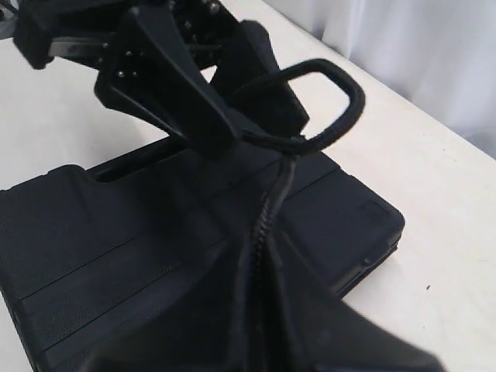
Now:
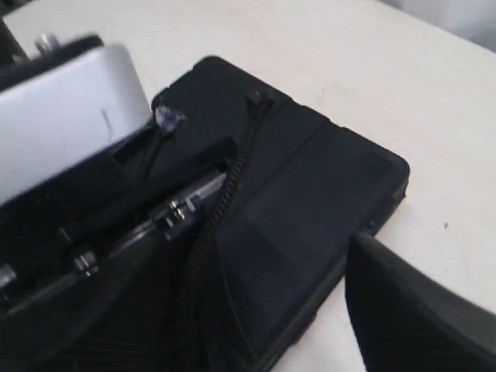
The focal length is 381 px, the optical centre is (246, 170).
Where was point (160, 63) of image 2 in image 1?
hidden
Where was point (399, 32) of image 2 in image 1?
[405, 119]
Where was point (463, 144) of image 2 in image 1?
[450, 220]
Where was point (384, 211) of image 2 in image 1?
[378, 253]
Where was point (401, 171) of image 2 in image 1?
[397, 221]
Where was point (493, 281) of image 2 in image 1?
[466, 345]
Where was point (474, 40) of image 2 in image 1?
[469, 139]
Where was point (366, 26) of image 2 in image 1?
[377, 107]
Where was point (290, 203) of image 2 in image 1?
[294, 226]
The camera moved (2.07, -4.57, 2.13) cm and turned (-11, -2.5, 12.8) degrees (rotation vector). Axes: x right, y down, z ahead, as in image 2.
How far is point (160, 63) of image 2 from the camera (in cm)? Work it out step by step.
Match in image 1: hidden, so can't triangulate
Depth by eye ≈ 44.0 cm
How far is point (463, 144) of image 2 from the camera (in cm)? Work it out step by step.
Match in image 1: (450, 220)
Lens distortion: small
Without the rotation = (450, 220) rotated by (11, 2.5, -12.8) degrees = (471, 98)
Disparity in y = 98 - 144 = -46 px
Pixels from centre = 98 - 170 = -72 px
Depth = (focal length · move down - pixels from centre · move ahead) / disparity = (381 · (-4.57) - (-72) · 2.13) / (-46) = (-1741.17 - (-153.36)) / (-46) = -1587.81 / (-46) = 34.5 cm
